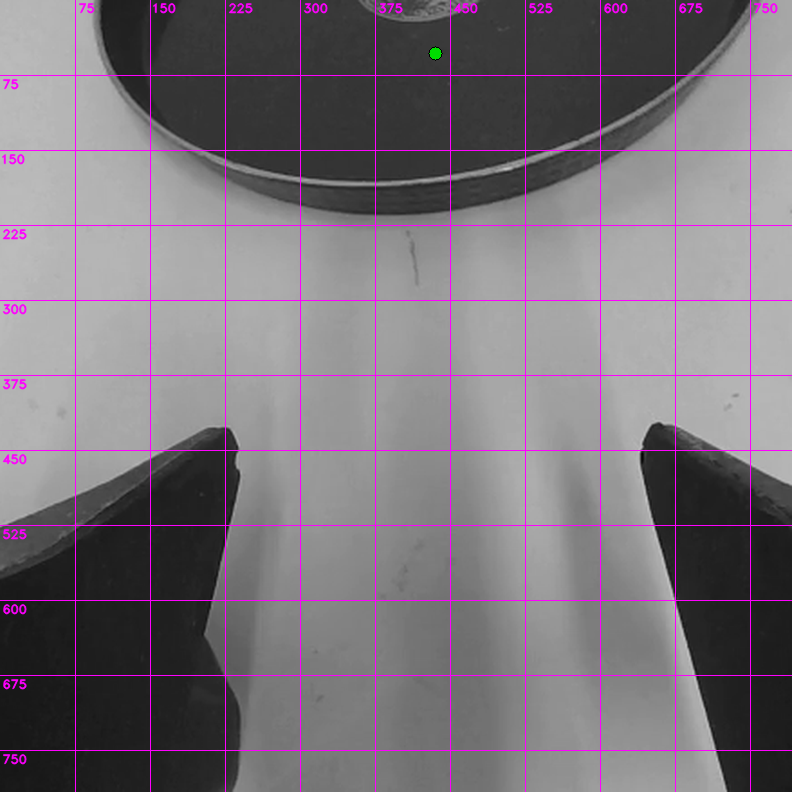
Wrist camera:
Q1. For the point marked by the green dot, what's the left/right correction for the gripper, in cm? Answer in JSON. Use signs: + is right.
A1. {"right_cm": -0.2}

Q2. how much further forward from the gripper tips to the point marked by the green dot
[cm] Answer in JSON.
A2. {"estimate_cm": 22.3}

